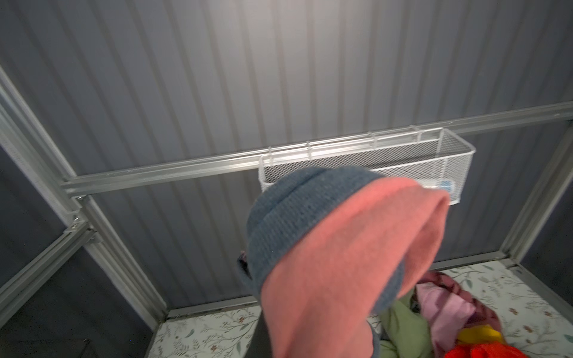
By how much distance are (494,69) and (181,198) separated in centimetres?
73.4

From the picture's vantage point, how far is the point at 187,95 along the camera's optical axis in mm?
384

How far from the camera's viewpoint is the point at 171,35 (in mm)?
339

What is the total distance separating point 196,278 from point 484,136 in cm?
86.3

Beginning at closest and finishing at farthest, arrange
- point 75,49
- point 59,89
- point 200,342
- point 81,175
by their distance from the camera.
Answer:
1. point 75,49
2. point 59,89
3. point 81,175
4. point 200,342

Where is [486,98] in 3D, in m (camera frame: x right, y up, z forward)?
(0.437, 0.166, 0.440)

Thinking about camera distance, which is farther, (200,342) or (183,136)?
(200,342)

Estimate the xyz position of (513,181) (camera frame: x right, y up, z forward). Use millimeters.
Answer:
(634, -7, 562)

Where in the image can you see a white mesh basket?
[403, 161]

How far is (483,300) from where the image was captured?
564 millimetres

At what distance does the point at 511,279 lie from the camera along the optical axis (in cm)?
60.1

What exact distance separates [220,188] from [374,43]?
424 mm

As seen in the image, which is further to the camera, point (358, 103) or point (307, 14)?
point (358, 103)

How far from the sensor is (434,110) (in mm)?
442

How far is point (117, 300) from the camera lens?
536 mm

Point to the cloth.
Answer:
[340, 263]

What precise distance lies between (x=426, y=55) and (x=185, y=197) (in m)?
0.59

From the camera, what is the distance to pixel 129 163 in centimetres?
43.5

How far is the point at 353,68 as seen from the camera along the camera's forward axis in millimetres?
386
